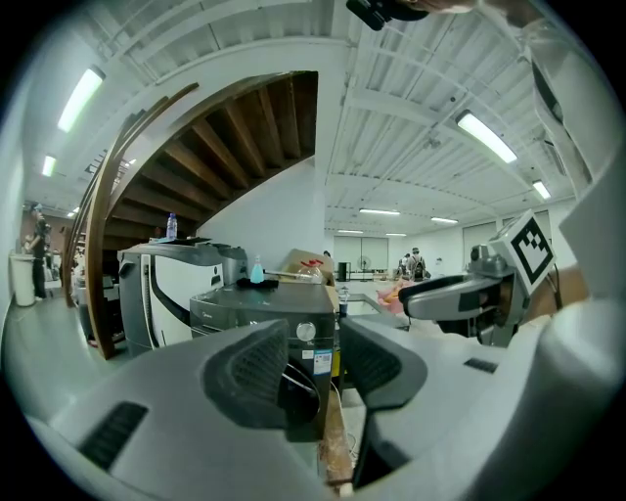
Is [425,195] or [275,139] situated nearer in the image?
[275,139]

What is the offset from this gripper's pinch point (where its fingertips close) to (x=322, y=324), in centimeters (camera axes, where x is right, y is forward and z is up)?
(2.1, 37.0, -21.2)

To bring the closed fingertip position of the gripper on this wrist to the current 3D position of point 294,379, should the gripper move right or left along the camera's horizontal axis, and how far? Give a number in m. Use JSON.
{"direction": "left", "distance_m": 0.074}

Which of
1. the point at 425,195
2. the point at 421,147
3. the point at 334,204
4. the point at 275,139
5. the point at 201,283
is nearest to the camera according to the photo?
the point at 201,283

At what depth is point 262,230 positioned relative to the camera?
1.910 meters

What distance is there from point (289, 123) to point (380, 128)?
1121 millimetres

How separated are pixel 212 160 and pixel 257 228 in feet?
3.217

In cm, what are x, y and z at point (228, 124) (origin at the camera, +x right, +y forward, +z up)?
(-71.2, 90.8, 103.3)

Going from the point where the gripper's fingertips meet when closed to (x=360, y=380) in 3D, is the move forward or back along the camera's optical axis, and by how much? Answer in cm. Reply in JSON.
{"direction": "back", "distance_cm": 4.4}

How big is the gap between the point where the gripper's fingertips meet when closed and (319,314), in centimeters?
41.4

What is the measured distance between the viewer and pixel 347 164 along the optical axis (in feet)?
7.613

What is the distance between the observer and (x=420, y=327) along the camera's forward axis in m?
2.177

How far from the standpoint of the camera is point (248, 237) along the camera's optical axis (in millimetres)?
1888

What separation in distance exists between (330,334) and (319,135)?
1.821 m

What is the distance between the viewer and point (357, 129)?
1.515m

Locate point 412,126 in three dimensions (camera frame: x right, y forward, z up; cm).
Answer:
(119.7, 128.4, 148.5)

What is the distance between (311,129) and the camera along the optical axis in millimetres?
1523

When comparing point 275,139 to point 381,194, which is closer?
point 275,139

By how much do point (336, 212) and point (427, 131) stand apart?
137.30 inches

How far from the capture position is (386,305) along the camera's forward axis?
8.335ft

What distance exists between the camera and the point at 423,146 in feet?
3.852

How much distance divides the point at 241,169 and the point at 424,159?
2708 millimetres

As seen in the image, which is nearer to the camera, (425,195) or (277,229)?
(277,229)

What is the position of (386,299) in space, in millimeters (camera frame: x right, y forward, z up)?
(1477, 2720, -1044)

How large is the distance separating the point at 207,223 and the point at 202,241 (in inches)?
51.04

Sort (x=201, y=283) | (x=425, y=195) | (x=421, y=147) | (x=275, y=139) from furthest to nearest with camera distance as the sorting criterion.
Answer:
(x=425, y=195)
(x=421, y=147)
(x=275, y=139)
(x=201, y=283)

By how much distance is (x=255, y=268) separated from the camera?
2.889 feet
